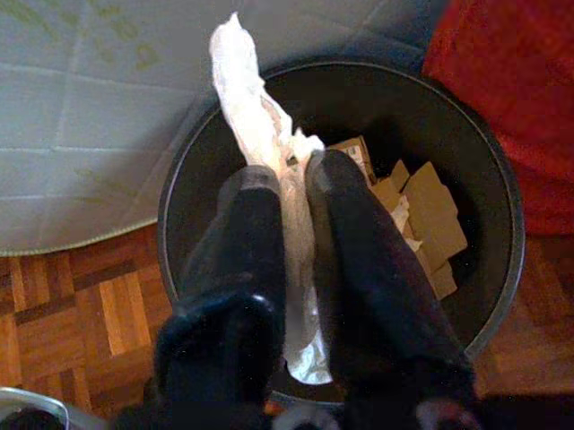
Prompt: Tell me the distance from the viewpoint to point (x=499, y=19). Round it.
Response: 8 inches

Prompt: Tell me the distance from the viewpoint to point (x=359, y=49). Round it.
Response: 13 inches

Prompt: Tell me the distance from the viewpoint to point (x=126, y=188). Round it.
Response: 17 inches

